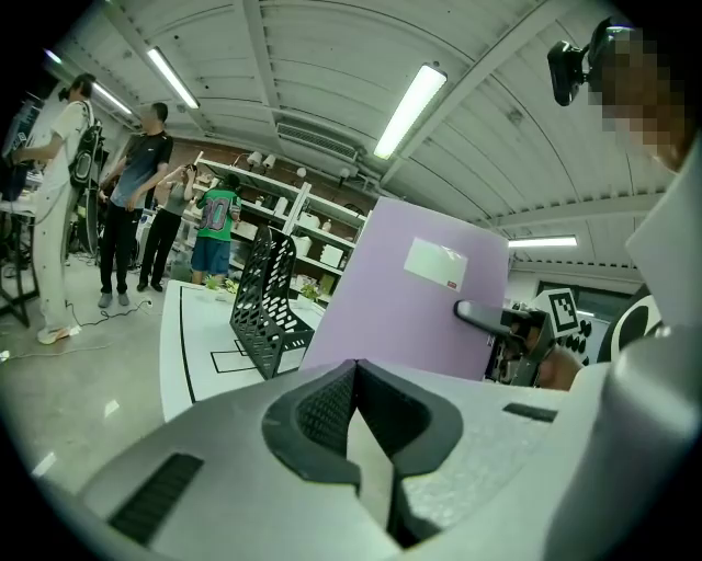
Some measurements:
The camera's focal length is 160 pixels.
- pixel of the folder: (406, 296)
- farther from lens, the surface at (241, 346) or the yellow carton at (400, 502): No yellow carton in this image
